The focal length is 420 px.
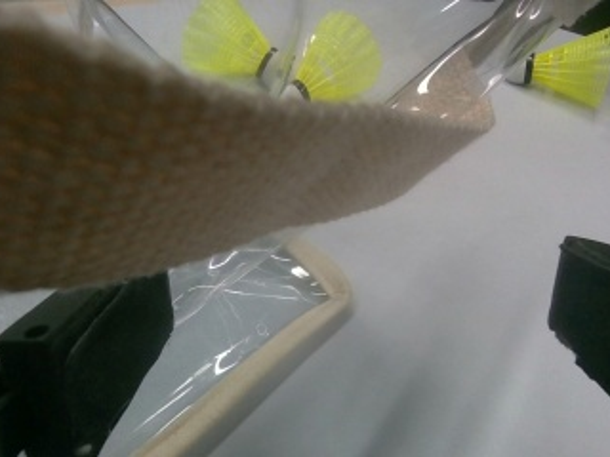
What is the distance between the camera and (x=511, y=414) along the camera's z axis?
0.508 feet

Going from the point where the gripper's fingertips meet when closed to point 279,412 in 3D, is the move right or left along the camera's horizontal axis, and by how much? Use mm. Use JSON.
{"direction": "left", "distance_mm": 22}

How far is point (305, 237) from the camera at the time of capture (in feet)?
0.682

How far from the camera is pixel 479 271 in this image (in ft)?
0.672

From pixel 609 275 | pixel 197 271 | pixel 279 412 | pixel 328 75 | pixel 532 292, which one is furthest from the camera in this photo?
pixel 328 75

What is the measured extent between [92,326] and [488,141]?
0.294m

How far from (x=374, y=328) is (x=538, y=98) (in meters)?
0.298

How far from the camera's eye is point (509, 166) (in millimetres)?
276

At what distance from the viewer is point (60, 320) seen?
0.203 feet

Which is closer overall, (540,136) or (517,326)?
(517,326)

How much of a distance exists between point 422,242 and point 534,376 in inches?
3.12

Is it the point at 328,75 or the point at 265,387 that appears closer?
the point at 265,387

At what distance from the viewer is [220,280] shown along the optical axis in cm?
17.6

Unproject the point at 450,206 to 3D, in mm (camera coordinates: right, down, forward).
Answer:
(85, -13, 238)

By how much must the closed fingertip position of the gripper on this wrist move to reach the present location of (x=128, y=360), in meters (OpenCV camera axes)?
(-0.045, 0.016, -0.038)

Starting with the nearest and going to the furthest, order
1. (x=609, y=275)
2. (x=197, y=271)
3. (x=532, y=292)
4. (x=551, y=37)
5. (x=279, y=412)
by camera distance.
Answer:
(x=609, y=275) < (x=279, y=412) < (x=197, y=271) < (x=532, y=292) < (x=551, y=37)

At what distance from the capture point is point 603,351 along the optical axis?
0.236 feet

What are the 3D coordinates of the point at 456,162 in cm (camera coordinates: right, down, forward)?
(10.0, -4.3, 27.0)

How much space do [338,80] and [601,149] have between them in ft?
0.692

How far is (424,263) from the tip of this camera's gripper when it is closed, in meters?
0.102

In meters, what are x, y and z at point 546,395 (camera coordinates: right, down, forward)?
(0.097, 0.067, 0.162)

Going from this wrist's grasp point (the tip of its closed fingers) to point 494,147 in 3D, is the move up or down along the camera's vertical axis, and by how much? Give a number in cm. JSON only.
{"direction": "up", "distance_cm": 6.5}

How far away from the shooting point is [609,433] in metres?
0.153

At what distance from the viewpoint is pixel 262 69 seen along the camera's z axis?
30.5 centimetres

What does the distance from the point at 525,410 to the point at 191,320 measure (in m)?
0.134

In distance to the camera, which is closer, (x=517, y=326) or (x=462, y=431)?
(x=462, y=431)

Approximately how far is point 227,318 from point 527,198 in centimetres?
19.7
